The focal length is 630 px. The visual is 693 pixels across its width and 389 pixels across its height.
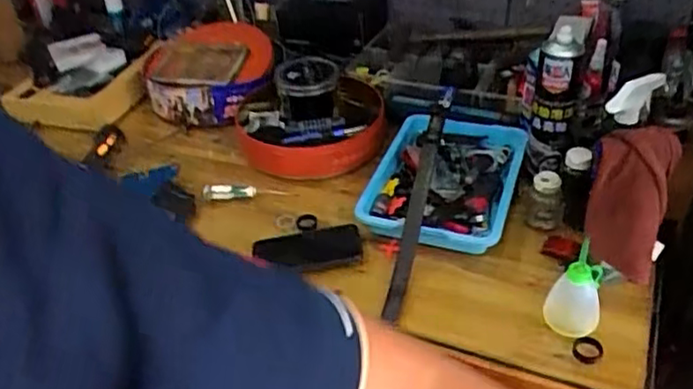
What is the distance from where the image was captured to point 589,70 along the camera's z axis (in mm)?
1384

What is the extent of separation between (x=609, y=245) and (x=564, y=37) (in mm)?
363

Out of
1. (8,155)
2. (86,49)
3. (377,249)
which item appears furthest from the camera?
(86,49)

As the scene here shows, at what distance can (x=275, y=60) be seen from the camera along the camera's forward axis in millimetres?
1325

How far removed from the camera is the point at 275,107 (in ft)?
4.039

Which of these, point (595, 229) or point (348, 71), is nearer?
point (595, 229)

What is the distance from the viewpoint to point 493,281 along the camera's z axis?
93.6cm

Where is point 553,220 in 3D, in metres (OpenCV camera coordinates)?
(0.337, 0.042, 1.033)

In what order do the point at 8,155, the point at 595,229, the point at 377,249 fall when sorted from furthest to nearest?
the point at 377,249 > the point at 595,229 > the point at 8,155

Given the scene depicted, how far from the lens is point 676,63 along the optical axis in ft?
4.290

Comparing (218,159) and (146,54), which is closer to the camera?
(218,159)

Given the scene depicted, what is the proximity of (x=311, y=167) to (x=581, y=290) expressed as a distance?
51.9cm

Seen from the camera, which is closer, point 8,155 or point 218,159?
point 8,155

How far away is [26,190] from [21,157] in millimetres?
12

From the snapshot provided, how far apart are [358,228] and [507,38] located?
2.162 ft

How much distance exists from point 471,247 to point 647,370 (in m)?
0.289

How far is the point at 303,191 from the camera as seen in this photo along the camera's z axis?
110.1 cm

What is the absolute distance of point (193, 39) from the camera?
4.735 feet

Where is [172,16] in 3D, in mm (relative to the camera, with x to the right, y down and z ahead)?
(-405, -414, 1475)

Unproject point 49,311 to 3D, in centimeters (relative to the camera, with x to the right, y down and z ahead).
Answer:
(-8.9, 3.5, 19.0)

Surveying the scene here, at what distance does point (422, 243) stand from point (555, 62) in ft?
1.202

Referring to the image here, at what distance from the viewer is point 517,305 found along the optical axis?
901 millimetres

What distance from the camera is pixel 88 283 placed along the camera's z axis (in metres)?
0.198
